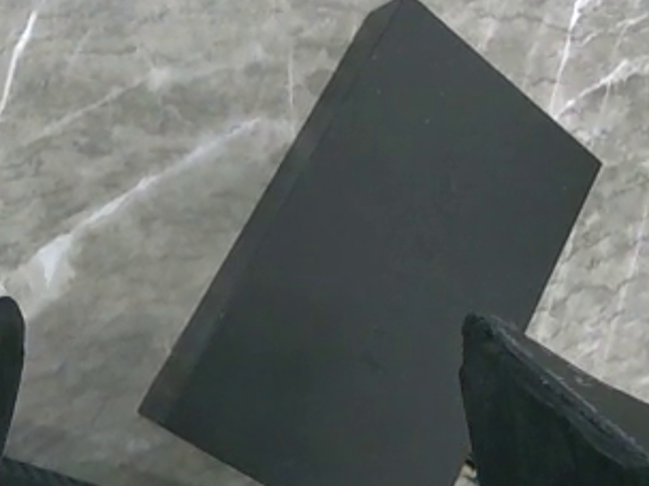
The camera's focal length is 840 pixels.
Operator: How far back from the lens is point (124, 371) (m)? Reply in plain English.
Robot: 0.252 meters, roughly.
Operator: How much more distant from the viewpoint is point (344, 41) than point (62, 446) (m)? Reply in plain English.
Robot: That's about 0.049 meters.
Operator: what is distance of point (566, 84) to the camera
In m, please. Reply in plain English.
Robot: 0.339 meters.
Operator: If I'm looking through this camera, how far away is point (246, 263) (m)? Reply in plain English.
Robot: Maybe 0.247 meters.
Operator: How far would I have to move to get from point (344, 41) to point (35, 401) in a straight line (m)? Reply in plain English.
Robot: About 0.157 meters, straight-line.
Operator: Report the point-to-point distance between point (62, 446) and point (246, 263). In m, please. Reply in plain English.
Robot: 0.077 meters or so.
